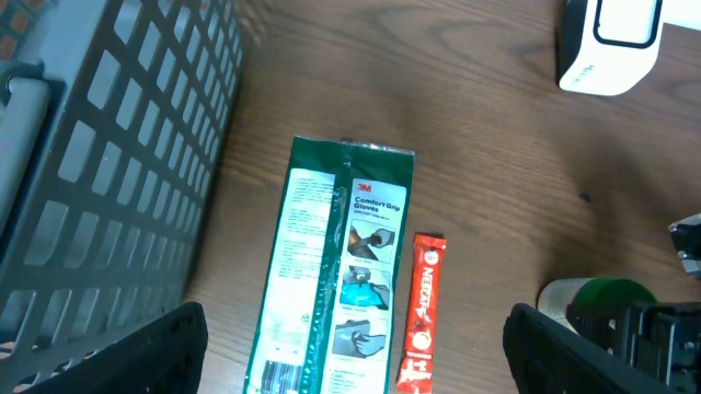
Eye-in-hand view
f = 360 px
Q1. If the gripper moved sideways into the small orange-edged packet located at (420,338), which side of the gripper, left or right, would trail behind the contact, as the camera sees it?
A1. left

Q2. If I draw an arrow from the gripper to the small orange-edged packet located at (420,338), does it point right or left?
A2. right

